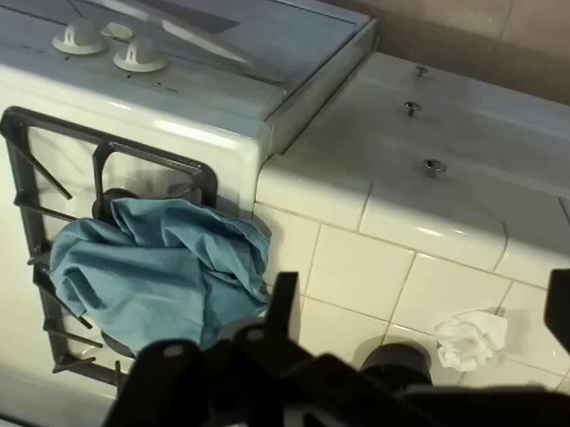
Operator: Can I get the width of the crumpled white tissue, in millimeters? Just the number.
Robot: 85
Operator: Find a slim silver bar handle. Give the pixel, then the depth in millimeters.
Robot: not found
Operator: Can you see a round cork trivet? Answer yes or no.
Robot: no
